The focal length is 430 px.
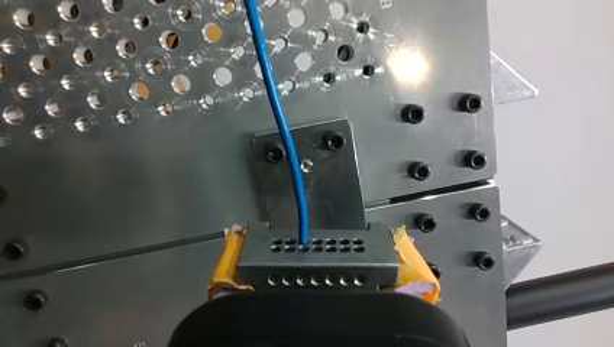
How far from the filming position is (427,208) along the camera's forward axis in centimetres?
23.7

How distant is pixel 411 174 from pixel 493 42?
0.094 metres

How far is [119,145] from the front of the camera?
0.701 feet

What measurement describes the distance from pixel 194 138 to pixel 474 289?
6.99 inches

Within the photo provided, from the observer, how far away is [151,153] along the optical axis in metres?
0.216

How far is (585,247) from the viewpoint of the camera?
301mm

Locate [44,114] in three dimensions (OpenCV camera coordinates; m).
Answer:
(-0.125, -0.034, 0.207)

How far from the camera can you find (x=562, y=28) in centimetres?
24.8

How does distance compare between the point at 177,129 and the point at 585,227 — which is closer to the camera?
the point at 177,129

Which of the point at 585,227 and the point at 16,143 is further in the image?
the point at 585,227

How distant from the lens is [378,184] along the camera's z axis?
231 mm

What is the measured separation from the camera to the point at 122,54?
202mm

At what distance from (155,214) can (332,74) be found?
0.376 feet

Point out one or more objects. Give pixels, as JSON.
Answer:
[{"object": "small bolted plate", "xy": [307, 174]}]

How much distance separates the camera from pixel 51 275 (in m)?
0.229

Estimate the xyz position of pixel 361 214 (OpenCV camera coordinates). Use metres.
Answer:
(0.028, 0.015, 0.228)

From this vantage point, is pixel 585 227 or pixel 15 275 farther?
pixel 585 227

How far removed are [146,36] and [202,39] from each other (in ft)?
0.081
